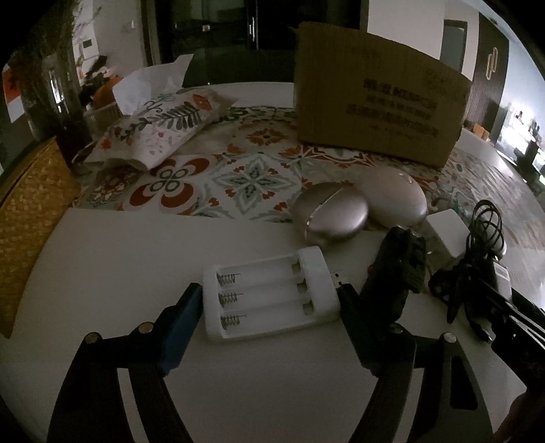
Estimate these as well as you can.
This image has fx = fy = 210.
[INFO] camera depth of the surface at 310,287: 4 in
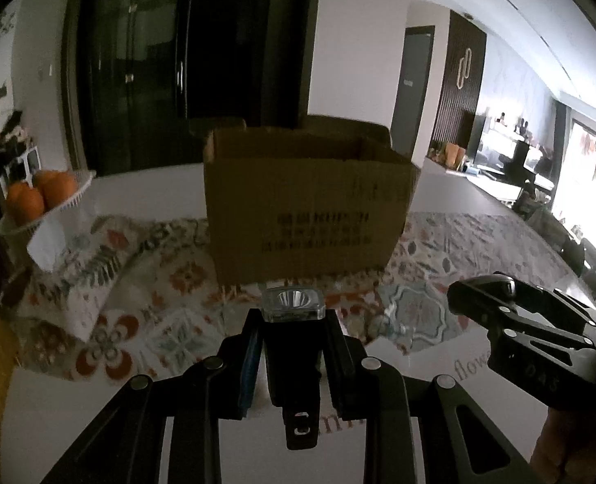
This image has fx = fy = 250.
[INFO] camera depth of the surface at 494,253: 16 in
